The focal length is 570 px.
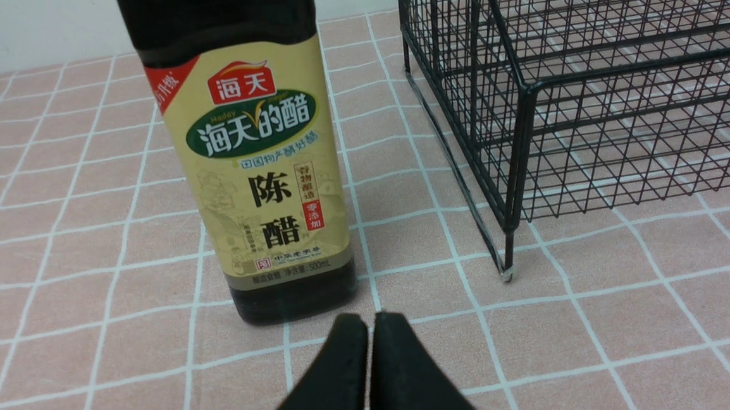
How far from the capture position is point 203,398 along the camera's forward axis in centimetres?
26.0

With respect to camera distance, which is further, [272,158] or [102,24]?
[102,24]

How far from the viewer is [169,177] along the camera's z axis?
397mm

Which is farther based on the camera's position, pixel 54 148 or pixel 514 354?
pixel 54 148

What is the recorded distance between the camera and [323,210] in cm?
24.4

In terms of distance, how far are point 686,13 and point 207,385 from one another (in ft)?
1.655

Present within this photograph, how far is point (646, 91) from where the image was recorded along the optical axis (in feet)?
1.387

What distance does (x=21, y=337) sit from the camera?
0.296 metres

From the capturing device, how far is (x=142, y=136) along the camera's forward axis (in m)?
0.441

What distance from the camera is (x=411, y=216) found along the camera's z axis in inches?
13.51

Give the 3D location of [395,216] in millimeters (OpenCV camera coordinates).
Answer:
(18, 7, 345)

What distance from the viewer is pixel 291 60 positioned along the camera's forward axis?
19.4cm

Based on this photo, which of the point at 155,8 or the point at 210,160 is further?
the point at 210,160

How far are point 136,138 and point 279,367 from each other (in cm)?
25.3

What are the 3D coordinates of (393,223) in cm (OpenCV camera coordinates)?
(1.7, 1.1, 34.0)

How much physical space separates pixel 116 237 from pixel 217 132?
18.4 centimetres

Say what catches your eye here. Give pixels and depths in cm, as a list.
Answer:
- dark bottle [247, 148]: 21.3 cm

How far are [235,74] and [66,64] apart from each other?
44.0 cm
